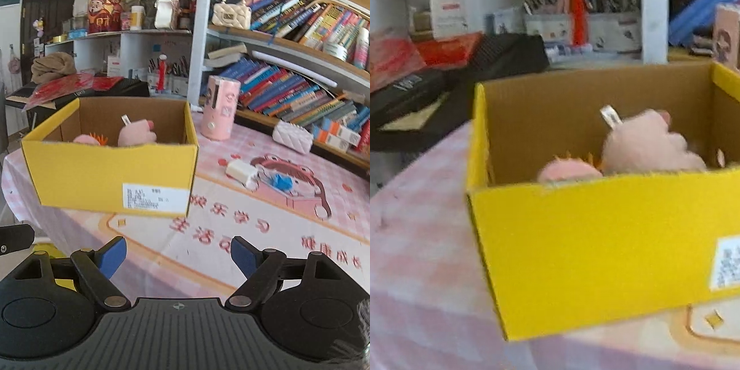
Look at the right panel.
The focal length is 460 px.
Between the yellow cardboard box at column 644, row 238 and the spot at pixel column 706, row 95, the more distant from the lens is the spot at pixel column 706, row 95.
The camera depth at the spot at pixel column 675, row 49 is 78.8 cm.
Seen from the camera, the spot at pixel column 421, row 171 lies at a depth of 53.8 cm.
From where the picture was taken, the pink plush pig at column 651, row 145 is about 38.1 cm away.
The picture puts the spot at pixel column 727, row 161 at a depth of 42.7 cm.
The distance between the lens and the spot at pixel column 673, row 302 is 29.2 cm.
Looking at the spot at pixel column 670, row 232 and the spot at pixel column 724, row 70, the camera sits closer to the spot at pixel column 670, row 232.
